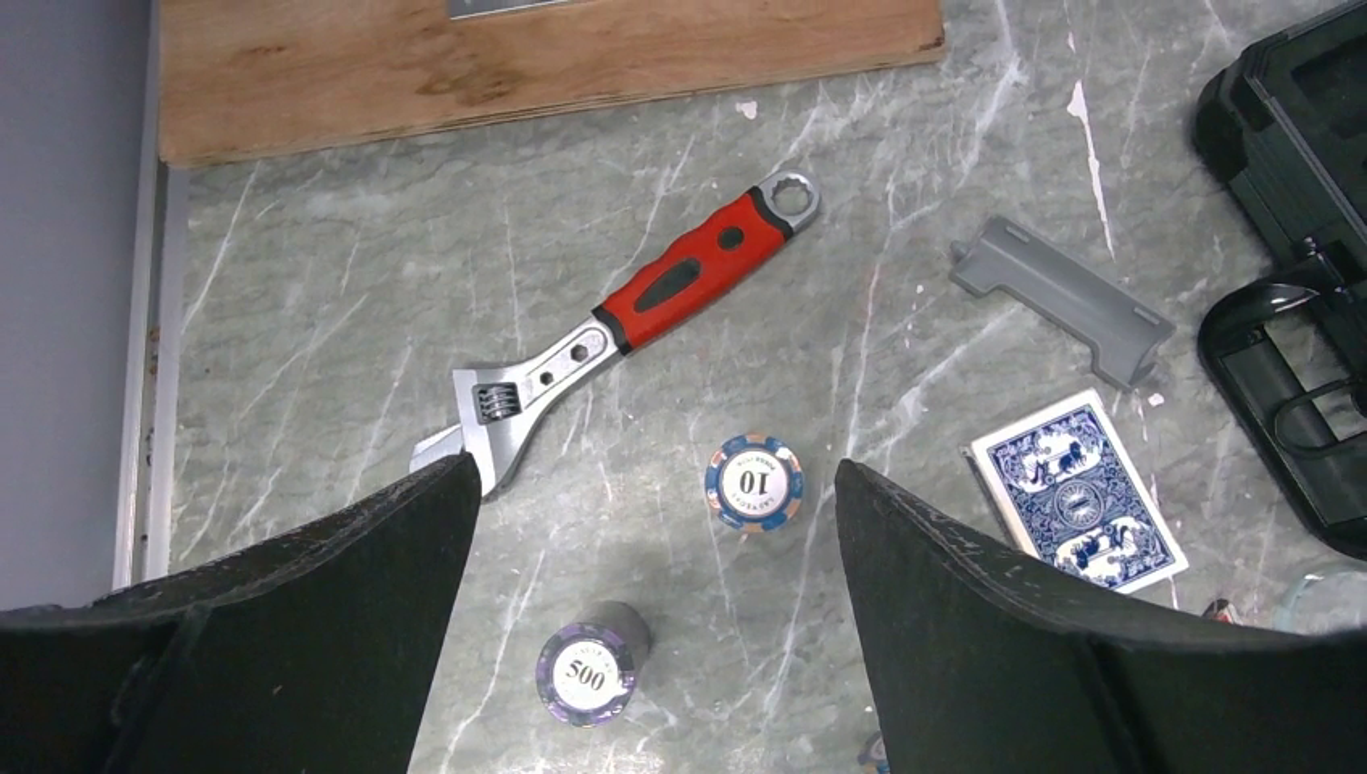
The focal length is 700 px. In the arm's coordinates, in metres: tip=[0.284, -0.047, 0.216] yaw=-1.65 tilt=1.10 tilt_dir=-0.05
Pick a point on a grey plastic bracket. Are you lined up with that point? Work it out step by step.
Grey plastic bracket: at (1013, 262)
Spot straight below the gripper: (687, 513)
Error right in the picture ~ 0.164 m
Error up in the picture ~ 0.127 m
Picture right, in the arm's axes = (cos(yaw), sin(yaw)) = (cos(-1.65), sin(-1.65)) = (-0.079, -0.997)
Picture up, in the arm's axes = (-sin(yaw), cos(yaw)) = (0.997, -0.079)
Move = error right * picture right + error up * picture up = 0.164 * (-0.079, -0.997) + 0.127 * (0.997, -0.079) = (0.114, -0.174) m
New position = tip + move = (0.284, -0.047) + (0.114, -0.174) = (0.398, -0.221) m
Length of the move = sqrt(0.114**2 + (-0.174)**2) = 0.208 m
Lined up (within 0.02 m)? 0.208 >= 0.02, so no
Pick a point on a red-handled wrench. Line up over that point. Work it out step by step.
Red-handled wrench: at (505, 395)
Spot straight below the gripper: (687, 513)
Error right in the picture ~ -0.093 m
Error up in the picture ~ 0.057 m
Picture right, in the arm's axes = (cos(yaw), sin(yaw)) = (cos(-1.65), sin(-1.65)) = (-0.079, -0.997)
Picture up, in the arm's axes = (-sin(yaw), cos(yaw)) = (0.997, -0.079)
Move = error right * picture right + error up * picture up = -0.093 * (-0.079, -0.997) + 0.057 * (0.997, -0.079) = (0.064, 0.088) m
New position = tip + move = (0.284, -0.047) + (0.064, 0.088) = (0.348, 0.041) m
Length of the move = sqrt(0.064**2 + 0.088**2) = 0.109 m
Lined up to begin with (within 0.02 m)? 0.109 >= 0.02, so no
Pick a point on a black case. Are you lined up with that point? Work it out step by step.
Black case: at (1279, 128)
Spot straight below the gripper: (687, 513)
Error right in the picture ~ 0.267 m
Error up in the picture ~ 0.172 m
Picture right, in the arm's axes = (cos(yaw), sin(yaw)) = (cos(-1.65), sin(-1.65)) = (-0.079, -0.997)
Picture up, in the arm's axes = (-sin(yaw), cos(yaw)) = (0.997, -0.079)
Move = error right * picture right + error up * picture up = 0.267 * (-0.079, -0.997) + 0.172 * (0.997, -0.079) = (0.150, -0.280) m
New position = tip + move = (0.284, -0.047) + (0.150, -0.280) = (0.434, -0.327) m
Length of the move = sqrt(0.150**2 + (-0.280)**2) = 0.318 m
Lined up (within 0.02 m)? 0.318 >= 0.02, so no
